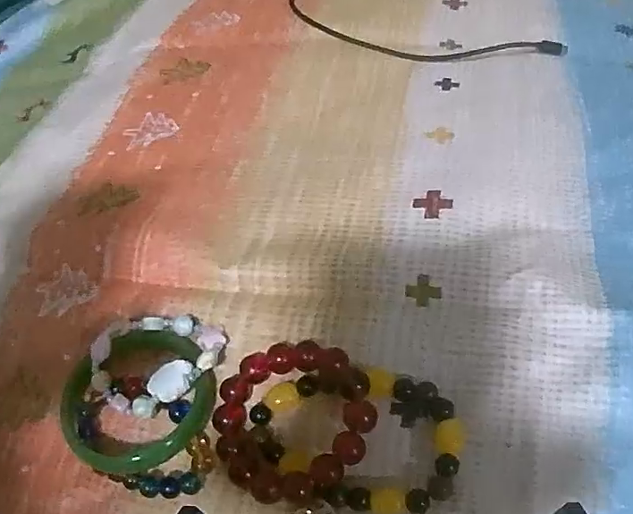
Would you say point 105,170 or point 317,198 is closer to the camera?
point 317,198

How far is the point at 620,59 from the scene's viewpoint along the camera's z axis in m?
0.36

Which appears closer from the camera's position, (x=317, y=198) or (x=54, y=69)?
(x=317, y=198)

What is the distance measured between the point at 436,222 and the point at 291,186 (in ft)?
0.27

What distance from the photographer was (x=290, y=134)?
0.34 m

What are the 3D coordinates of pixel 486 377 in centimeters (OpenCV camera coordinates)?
(7.1, 4.9, 21.8)

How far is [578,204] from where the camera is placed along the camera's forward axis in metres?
0.27

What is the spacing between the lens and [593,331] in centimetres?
22.0

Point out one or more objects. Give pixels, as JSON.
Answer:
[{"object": "blue bead string", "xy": [167, 483]}, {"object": "dark red bead bracelet", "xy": [293, 410]}, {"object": "black cable", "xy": [437, 58]}]

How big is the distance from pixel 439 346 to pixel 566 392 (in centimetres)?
5.9

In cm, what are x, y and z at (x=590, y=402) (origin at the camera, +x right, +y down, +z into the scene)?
(11.4, 5.7, 20.2)

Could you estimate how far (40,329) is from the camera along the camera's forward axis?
0.894 feet

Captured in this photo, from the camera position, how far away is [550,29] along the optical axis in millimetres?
384

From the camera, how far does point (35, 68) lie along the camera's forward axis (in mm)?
469

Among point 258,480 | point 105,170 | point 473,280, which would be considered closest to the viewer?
point 258,480

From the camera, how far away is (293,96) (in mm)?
357

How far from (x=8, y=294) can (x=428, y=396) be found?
9.67 inches

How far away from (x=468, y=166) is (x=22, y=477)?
0.918 feet
